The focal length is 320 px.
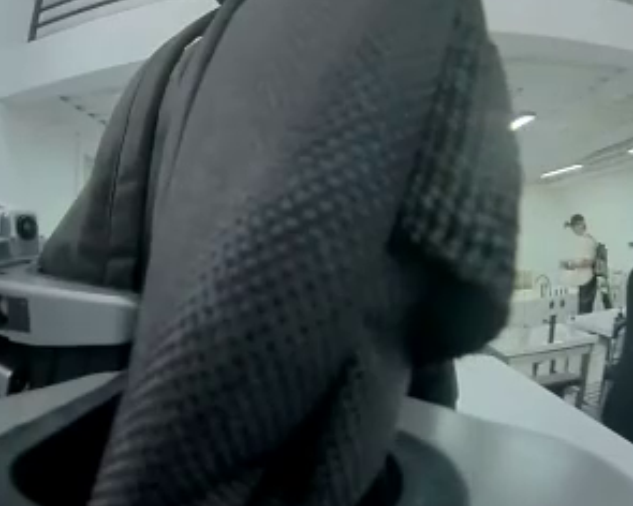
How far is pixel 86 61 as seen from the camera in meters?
1.55

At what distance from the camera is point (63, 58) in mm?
1531

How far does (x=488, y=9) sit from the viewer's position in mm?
1698

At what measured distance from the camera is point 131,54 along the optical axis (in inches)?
61.71
